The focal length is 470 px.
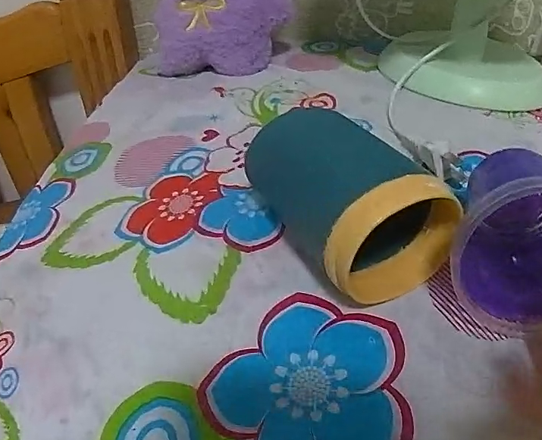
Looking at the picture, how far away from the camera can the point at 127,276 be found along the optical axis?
0.24 m

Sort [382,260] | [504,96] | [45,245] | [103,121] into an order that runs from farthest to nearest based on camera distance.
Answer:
[103,121], [504,96], [45,245], [382,260]

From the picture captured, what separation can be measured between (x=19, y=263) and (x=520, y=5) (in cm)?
55.1

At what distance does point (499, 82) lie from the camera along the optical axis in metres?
0.37

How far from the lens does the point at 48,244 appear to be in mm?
276

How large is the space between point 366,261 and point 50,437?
0.562ft

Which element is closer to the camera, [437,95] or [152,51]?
[437,95]

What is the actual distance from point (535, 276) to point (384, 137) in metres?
0.16

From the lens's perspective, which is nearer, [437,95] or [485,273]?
[485,273]

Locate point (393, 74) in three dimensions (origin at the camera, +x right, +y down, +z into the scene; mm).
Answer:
(106, -140, 413)

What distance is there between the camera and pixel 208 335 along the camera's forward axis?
0.21 m

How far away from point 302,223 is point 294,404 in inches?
3.12

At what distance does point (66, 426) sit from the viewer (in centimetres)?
17.7

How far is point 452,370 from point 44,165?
0.62 m

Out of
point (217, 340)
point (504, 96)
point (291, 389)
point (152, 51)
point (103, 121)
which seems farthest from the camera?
point (152, 51)

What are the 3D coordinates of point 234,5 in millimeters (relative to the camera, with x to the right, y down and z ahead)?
(-43, -203, 408)

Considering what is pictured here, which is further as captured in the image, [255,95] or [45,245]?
[255,95]

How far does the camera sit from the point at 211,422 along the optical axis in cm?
17.2

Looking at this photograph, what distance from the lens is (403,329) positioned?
0.20 m

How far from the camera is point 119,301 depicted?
23.0 centimetres

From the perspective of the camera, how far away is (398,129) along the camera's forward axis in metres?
0.34

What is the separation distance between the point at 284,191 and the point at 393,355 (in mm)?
91

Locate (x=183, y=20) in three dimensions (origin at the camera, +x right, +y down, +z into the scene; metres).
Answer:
(-0.091, -0.196, 0.420)
